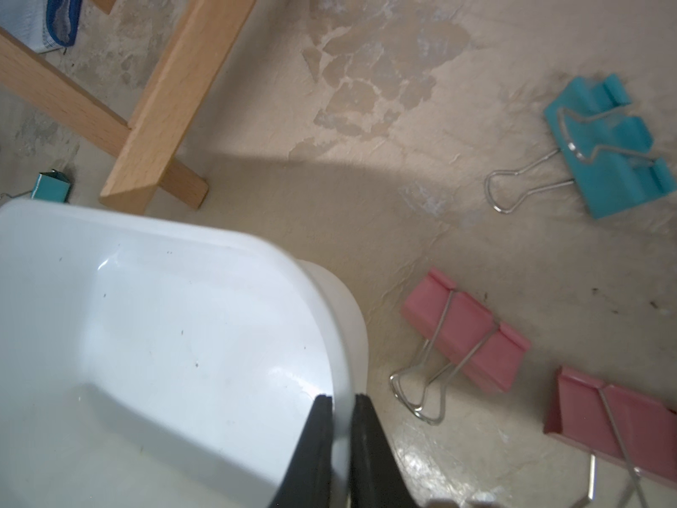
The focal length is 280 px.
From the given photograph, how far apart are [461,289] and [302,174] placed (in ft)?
0.360

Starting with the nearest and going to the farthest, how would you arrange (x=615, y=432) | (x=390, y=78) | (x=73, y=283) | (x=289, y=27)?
1. (x=615, y=432)
2. (x=390, y=78)
3. (x=289, y=27)
4. (x=73, y=283)

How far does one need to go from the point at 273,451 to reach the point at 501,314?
141mm

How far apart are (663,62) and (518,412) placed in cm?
15.3

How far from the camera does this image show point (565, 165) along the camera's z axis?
0.417 ft

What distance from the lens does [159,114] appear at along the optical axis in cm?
14.3

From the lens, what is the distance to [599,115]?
0.346 ft

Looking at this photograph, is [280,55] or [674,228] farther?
[280,55]

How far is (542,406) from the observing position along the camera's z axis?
0.406ft

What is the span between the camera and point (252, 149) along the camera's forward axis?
0.191 meters

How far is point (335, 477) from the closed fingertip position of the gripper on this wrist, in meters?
0.019

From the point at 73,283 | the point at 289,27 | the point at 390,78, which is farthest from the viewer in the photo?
the point at 73,283

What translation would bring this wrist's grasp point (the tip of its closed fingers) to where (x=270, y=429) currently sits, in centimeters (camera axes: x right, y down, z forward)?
(-4.1, 4.4, 6.9)

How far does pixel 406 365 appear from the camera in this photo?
0.476 ft

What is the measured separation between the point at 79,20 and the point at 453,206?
0.390 m

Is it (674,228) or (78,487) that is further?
(78,487)

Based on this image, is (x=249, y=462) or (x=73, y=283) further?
(x=73, y=283)

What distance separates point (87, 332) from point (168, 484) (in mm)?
122

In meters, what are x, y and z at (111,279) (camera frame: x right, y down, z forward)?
(-0.174, 0.018, 0.220)

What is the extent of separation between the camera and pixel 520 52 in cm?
13.7

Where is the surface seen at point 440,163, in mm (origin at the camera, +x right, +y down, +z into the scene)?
(53, -44, 147)

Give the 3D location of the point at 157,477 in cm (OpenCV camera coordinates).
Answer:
(-11.1, 12.8, 17.8)

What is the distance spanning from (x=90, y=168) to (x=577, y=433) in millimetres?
367

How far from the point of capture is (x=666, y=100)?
117mm

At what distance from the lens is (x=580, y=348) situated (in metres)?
0.120

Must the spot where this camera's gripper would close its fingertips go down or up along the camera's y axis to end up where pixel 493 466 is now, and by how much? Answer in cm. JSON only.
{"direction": "down", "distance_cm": 4.0}

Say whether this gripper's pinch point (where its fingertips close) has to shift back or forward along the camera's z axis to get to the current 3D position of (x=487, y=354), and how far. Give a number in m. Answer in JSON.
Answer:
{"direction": "forward", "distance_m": 0.023}
